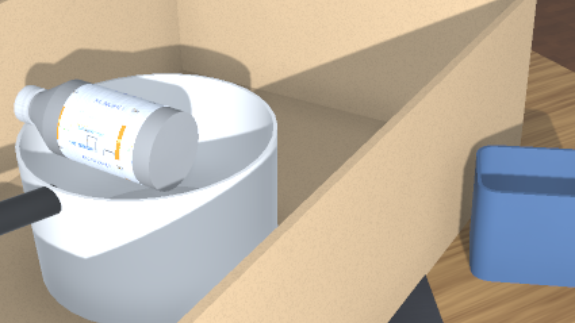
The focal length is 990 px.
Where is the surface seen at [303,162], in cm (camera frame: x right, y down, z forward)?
(1.5, 0.1, 93.6)

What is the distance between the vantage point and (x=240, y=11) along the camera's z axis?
103.4 centimetres

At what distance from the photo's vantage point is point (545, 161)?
2.611 feet

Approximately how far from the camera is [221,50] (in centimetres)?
107.3

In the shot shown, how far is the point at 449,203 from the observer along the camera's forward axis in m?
0.80

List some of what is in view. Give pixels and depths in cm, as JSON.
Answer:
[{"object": "bin", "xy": [547, 222], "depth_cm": 74.5}, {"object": "pot", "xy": [118, 238], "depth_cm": 69.2}]

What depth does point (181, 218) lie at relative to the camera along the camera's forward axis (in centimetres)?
68.9

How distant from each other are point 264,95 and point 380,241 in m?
0.41

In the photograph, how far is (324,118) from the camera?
101.0cm

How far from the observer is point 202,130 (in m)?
0.86

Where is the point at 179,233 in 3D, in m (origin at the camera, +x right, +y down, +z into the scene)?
(-0.076, 0.050, 0.695)

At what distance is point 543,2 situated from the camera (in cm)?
283.3
